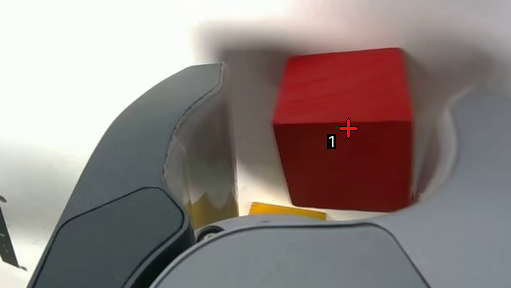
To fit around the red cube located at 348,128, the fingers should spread 3.9 centimetres.
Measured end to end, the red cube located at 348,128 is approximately 5.5 centimetres.
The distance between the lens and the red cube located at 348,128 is 10.9 centimetres.
